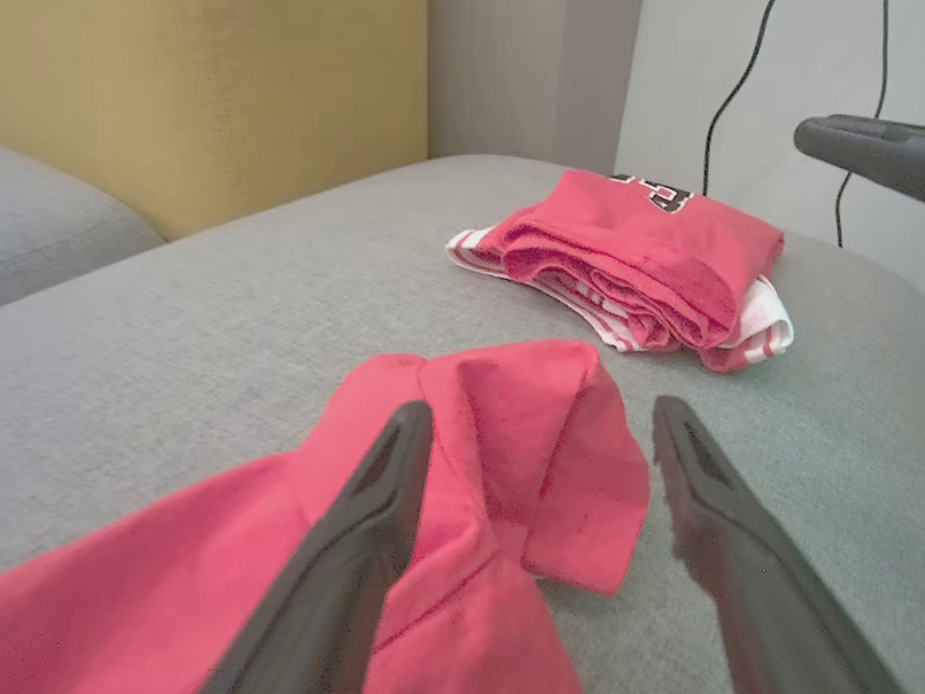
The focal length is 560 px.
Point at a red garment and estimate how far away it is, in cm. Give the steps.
Pixel: (647, 255)
Edges: (492, 227), (781, 305)
Apparent span = √((781 − 492)² + (305 − 227)²) = 299 px
True span ≈ 16.3 cm
Depth = focal length × true span ÷ apparent span = 560 × 16.3 ÷ 299 = 30.5 cm
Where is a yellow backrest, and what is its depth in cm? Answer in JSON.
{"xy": [188, 60], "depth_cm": 44.7}
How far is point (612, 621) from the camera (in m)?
0.18
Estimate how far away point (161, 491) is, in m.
0.19
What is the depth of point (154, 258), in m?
0.34
